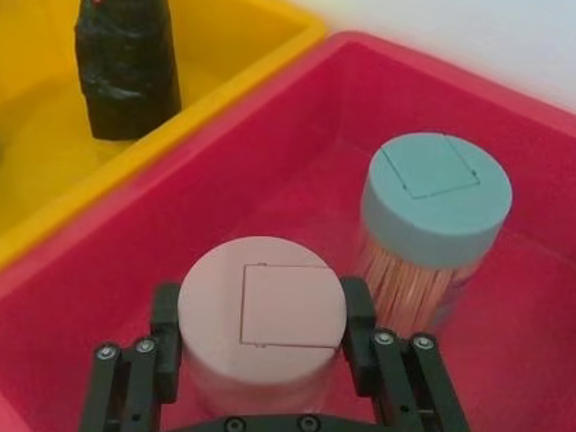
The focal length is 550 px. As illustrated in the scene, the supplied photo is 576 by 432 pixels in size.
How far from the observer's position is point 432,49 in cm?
28.2

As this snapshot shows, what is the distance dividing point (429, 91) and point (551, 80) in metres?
0.053

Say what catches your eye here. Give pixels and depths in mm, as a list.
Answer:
- pink-lidded jar (260, 306): 154 mm
- red bin (571, 196): 250 mm

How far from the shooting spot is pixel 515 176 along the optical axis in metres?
0.261

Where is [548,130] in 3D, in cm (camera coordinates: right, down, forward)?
(11.0, -3.6, 24.0)

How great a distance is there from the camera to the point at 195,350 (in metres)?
0.148

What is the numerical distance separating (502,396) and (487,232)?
0.265 ft

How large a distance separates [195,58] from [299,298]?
0.249 meters

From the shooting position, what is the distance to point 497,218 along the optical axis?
186 mm

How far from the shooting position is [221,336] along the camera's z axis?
0.150m

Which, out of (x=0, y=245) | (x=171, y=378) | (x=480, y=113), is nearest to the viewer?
(x=171, y=378)

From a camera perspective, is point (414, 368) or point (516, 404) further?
point (516, 404)

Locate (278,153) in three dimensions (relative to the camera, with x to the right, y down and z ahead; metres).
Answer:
(-0.005, -0.031, 0.272)

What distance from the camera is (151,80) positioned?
28.3 cm

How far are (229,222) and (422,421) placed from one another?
0.156 metres

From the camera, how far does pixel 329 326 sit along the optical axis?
0.152 meters

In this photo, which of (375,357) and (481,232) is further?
(481,232)

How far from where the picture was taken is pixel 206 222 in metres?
0.248
